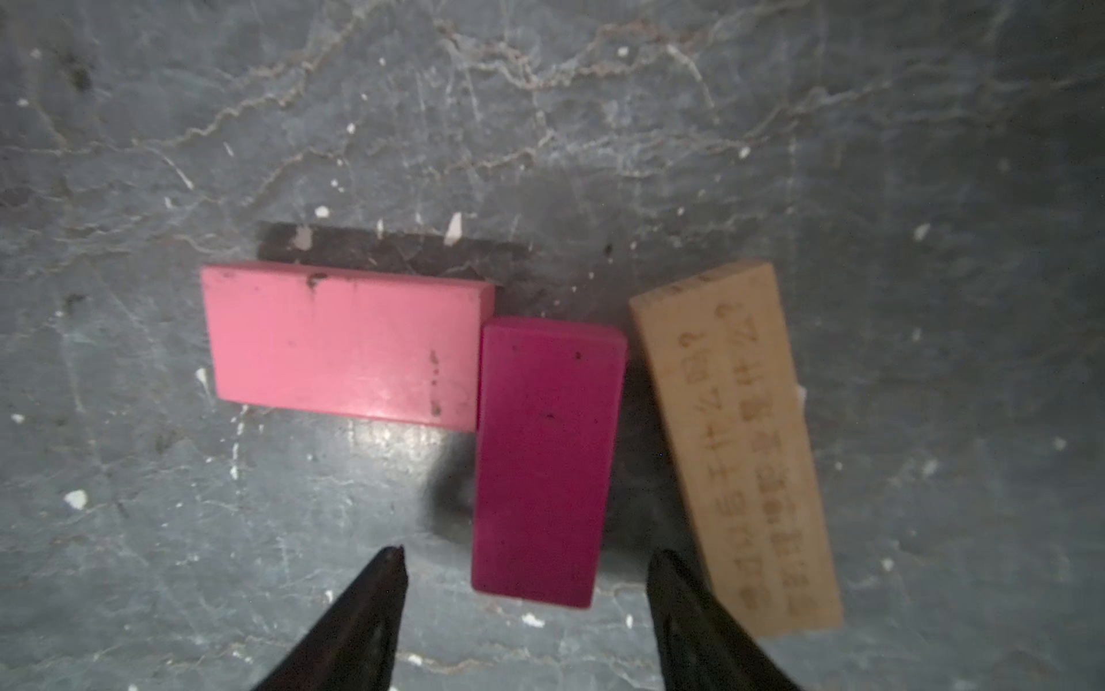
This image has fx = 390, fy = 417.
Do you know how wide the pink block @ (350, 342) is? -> 1 inch
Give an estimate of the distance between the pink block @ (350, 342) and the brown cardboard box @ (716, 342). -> 3 inches
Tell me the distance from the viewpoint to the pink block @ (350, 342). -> 3 inches
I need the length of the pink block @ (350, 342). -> 2 inches
